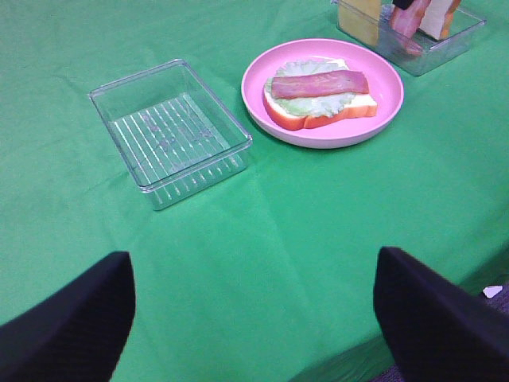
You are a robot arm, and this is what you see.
Query: Measure the width of the sandwich @ x=312, y=93 from the image. Measure in mm.
Result: approximately 140 millimetres
Query: Compute the depth of the sandwich @ x=312, y=93 in camera coordinates. Measure in mm.
Result: approximately 509 millimetres
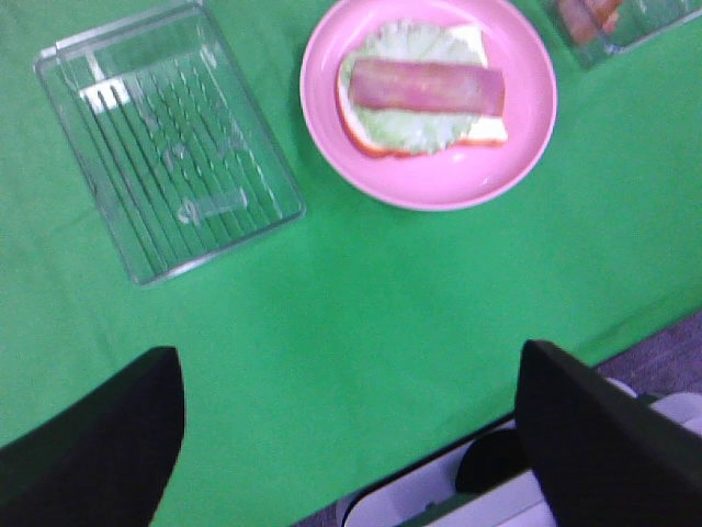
Query: Compute the depth of the pink plate @ x=462, y=176 in camera coordinates. Measure in mm.
Result: approximately 455 millimetres
